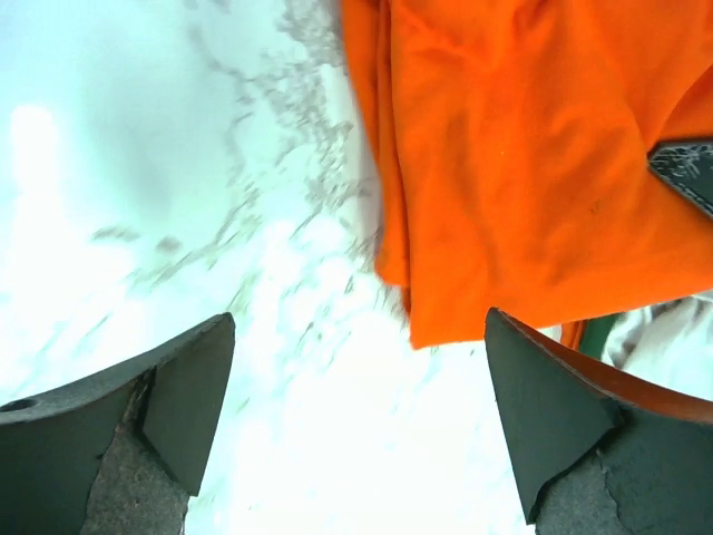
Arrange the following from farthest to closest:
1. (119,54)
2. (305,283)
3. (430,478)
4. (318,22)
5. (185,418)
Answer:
(430,478) → (305,283) → (318,22) → (119,54) → (185,418)

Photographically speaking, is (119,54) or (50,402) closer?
(50,402)

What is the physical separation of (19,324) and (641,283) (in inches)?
11.49

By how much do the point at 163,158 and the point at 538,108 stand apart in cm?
17.4

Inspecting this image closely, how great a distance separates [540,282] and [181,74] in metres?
0.20

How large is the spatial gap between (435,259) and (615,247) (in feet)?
0.31

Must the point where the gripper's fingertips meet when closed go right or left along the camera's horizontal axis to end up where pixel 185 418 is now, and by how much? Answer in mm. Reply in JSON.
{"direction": "left", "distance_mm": 43}

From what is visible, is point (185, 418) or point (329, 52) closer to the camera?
point (185, 418)

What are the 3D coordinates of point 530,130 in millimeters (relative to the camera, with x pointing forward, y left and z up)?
(216, -83, 69)

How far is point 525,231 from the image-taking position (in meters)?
0.23

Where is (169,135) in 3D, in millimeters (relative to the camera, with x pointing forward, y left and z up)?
(172, 76, 53)

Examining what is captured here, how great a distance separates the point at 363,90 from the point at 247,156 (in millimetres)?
60

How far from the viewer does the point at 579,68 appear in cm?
20.4

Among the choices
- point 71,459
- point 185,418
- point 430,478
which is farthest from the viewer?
point 430,478

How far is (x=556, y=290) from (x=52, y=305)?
9.37 inches

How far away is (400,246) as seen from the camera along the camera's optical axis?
0.22 meters

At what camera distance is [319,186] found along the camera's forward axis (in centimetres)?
20.7

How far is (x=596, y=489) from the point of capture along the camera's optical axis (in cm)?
8.0

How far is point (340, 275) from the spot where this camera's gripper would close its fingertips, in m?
0.08

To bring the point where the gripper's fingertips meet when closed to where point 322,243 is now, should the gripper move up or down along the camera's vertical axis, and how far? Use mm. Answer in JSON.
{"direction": "up", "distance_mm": 31}

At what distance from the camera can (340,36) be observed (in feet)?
0.61

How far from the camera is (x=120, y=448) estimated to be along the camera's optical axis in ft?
0.26

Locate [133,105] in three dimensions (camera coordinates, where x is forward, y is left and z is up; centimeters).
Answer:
(16.3, 8.6, 6.2)

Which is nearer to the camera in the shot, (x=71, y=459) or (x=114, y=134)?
(x=71, y=459)

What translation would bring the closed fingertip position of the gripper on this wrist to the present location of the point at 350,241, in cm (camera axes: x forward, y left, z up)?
(7.5, 0.5, 3.3)

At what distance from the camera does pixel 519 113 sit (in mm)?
213

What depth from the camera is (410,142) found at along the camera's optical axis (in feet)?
0.66
